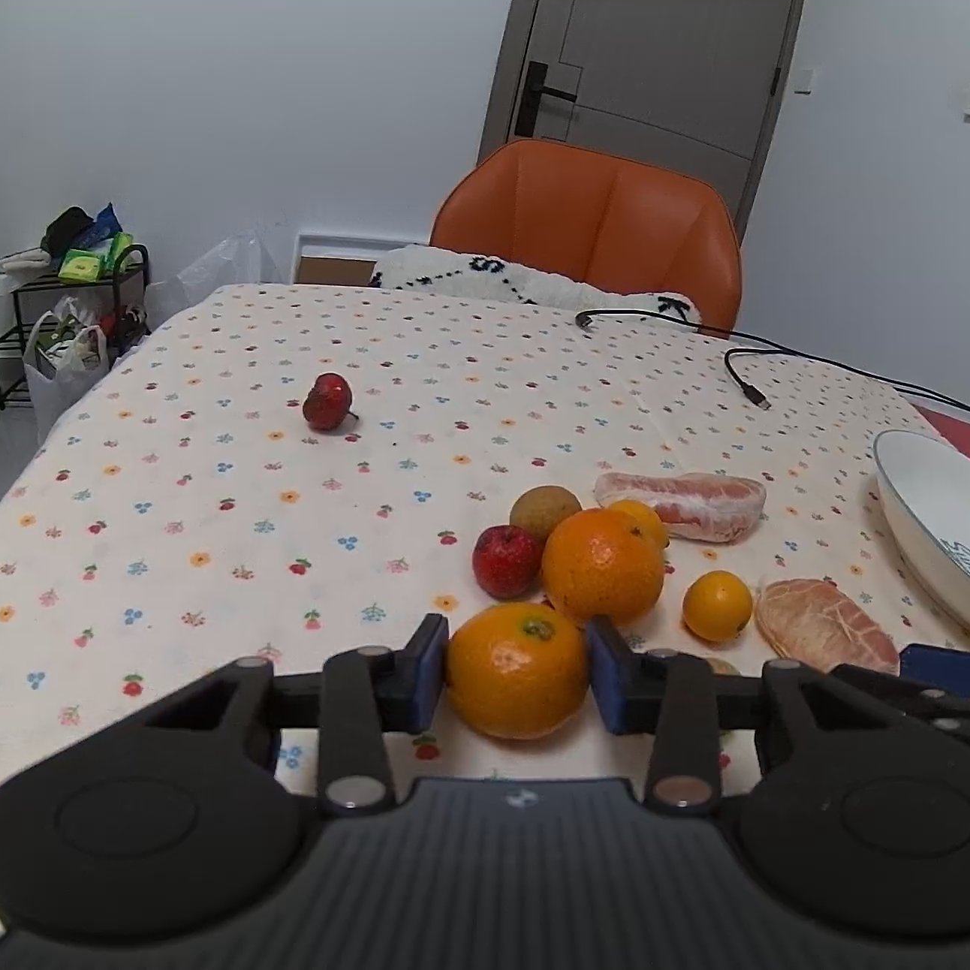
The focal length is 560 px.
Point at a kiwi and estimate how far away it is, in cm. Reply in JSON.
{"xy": [545, 507], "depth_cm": 20.1}
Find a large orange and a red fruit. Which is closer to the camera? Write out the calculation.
Large orange: pixel (516, 659), depth ≈ 12.9 cm
Red fruit: pixel (507, 558), depth ≈ 18.1 cm
Depths: 12.9 < 18.1
Closer to the camera: large orange
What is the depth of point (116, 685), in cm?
12.5
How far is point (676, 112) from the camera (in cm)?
133.4
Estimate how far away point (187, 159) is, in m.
1.193
